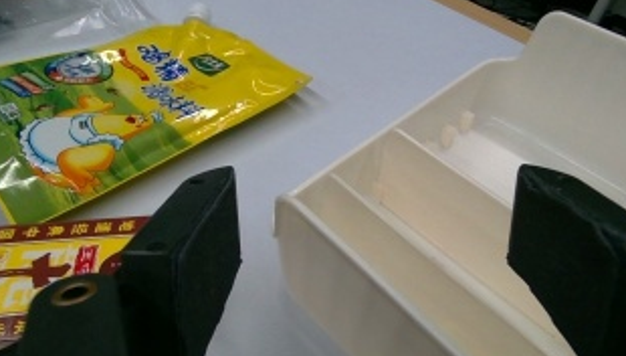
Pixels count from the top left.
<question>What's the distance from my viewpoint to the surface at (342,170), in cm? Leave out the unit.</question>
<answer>22.5</answer>
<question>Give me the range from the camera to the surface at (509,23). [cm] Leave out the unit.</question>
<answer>47.6</answer>
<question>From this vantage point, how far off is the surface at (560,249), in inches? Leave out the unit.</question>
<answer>3.1</answer>
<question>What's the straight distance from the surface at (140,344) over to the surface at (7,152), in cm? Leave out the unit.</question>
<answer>23.4</answer>
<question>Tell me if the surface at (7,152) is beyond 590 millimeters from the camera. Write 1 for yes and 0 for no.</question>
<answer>0</answer>
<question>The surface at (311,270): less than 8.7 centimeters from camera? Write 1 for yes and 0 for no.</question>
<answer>0</answer>
